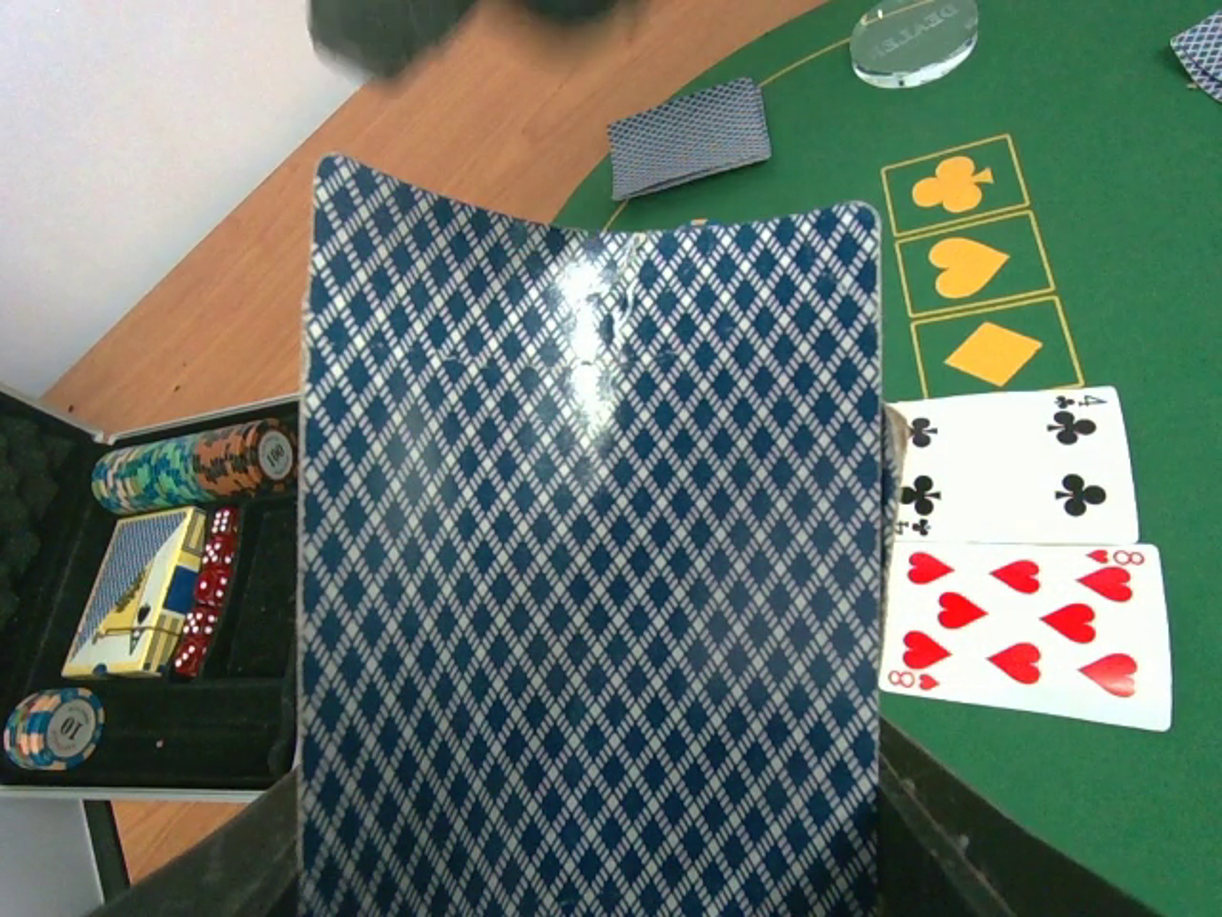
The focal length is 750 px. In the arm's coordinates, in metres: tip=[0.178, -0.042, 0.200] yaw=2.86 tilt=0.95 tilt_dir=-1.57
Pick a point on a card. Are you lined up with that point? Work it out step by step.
Card: pixel (1041, 629)
Going straight down, the gripper lands at: (615, 734)
Offset right in the picture ≈ 0.078 m
Offset up in the picture ≈ 0.048 m
Picture right, in the arm's axes = (cos(yaw), sin(yaw)) = (cos(2.86), sin(2.86)) = (-0.961, 0.278)
Picture up, in the arm's axes = (-sin(yaw), cos(yaw)) = (-0.278, -0.961)
Move = offset right · picture right + offset up · picture up = 0.078 · (-0.961, 0.278) + 0.048 · (-0.278, -0.961) = (-0.088, -0.024) m
Target = tip + move = (0.178, -0.042) + (-0.088, -0.024) = (0.090, -0.066) m
Distance to move = √((-0.088)² + (-0.024)²) = 0.091 m
Lined up (within 0.02 m)? 0.091 ≥ 0.02, so no
